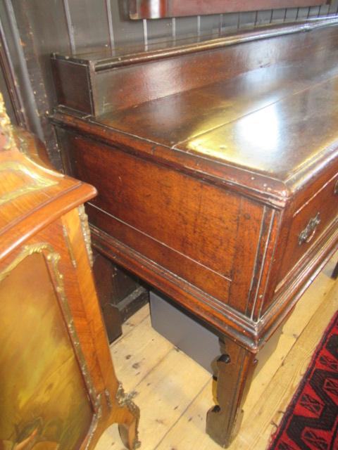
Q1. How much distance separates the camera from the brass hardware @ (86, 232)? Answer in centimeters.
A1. 91.7 centimeters.

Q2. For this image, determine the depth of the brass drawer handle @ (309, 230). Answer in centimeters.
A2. 111.0 centimeters.

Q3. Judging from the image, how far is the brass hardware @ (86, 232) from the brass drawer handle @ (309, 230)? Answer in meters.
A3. 0.517 meters.

